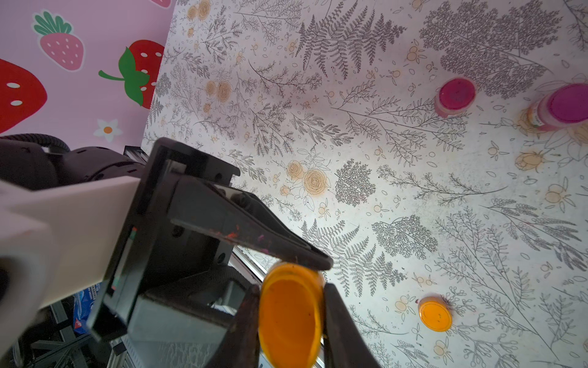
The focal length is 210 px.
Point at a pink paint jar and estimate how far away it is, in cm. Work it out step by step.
Position in the image: (456, 96)
Edges: (443, 85), (466, 109)
Size in the image = sqrt((466 - 443)^2 + (109 - 85)^2) = 33 px
Actual size: about 3.3 cm
Distance from the camera = focal length * actual size / size in the image = 210 * 3.3 / 33 = 21.0 cm
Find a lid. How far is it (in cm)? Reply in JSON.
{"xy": [433, 312], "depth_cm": 24.7}
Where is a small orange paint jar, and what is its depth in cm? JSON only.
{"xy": [292, 298], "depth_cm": 8.5}
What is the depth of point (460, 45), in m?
0.24
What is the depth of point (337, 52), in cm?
30.7
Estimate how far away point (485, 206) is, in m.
0.23
